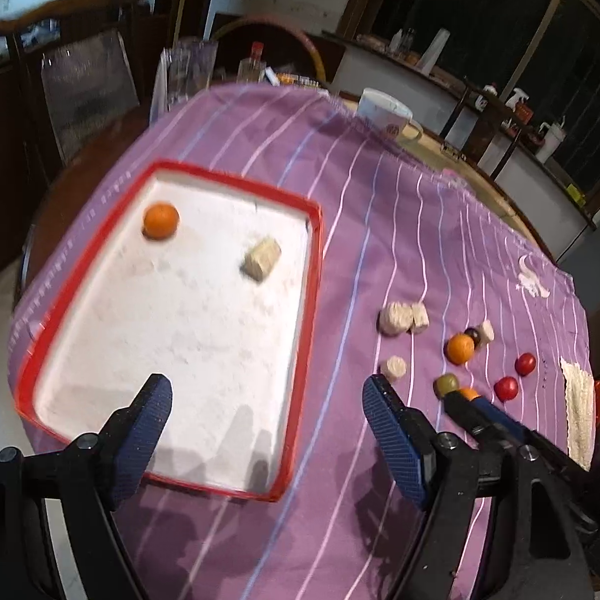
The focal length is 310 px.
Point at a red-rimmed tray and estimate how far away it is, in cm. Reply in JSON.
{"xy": [56, 310], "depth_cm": 20.7}
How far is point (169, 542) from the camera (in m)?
0.159
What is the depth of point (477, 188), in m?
0.626
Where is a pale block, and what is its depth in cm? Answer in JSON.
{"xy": [262, 259], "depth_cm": 27.5}
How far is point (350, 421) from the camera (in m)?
0.241
